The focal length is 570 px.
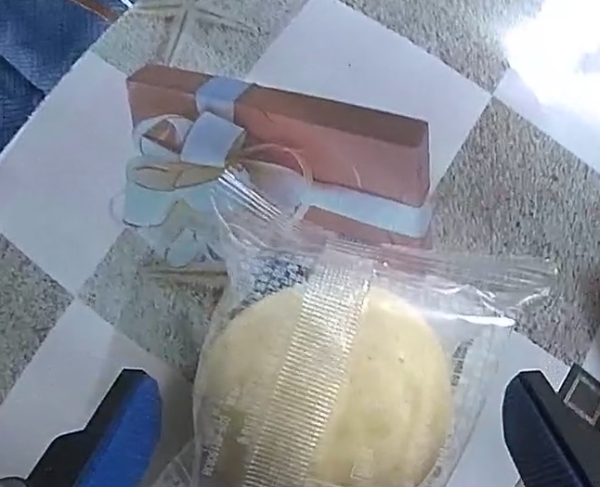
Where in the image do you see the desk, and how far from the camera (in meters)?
[591,169], 0.164 meters

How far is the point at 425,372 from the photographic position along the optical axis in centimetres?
11.4

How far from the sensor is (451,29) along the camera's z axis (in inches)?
6.79

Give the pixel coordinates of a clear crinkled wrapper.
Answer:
[319, 410]

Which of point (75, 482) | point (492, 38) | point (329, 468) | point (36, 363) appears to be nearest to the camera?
point (75, 482)

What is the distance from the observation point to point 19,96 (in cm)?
16.0

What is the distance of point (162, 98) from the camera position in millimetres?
162

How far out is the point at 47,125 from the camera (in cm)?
15.8

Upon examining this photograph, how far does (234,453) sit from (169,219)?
0.073 m

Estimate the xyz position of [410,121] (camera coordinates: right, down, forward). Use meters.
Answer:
(0.032, -0.036, 0.164)

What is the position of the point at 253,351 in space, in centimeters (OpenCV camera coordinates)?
(-0.9, 2.1, 11.1)

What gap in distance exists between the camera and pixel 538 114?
0.549 ft

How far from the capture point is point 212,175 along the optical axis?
15.7 centimetres

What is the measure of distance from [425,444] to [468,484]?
4.6 centimetres

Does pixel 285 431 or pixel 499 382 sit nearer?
pixel 285 431

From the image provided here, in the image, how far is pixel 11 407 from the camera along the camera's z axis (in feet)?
0.456

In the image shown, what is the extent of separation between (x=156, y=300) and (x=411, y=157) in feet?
0.270

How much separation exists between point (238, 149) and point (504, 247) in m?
0.081

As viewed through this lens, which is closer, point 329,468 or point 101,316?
point 329,468
